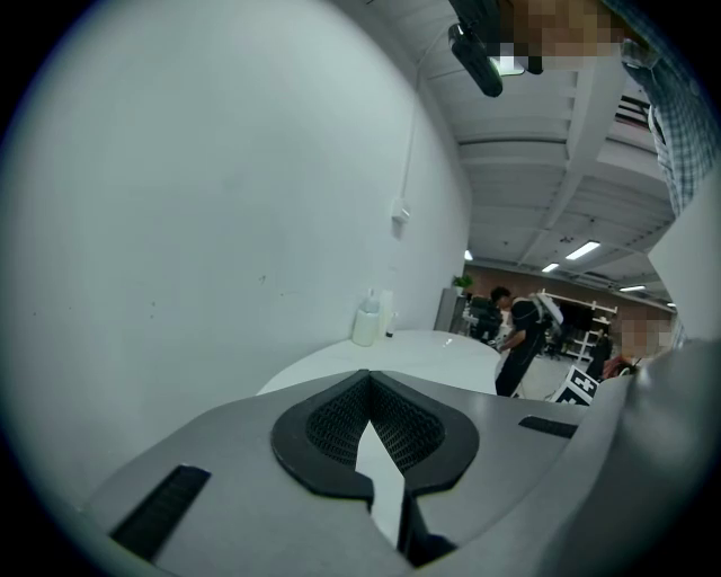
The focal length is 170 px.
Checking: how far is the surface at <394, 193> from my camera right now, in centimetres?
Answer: 69.5 cm
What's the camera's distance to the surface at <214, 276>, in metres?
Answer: 0.294 m
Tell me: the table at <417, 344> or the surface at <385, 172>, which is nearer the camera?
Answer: the surface at <385, 172>
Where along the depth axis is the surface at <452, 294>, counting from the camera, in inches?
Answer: 58.7 in
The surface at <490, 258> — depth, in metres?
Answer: 4.973 m
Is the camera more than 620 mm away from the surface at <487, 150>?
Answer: yes
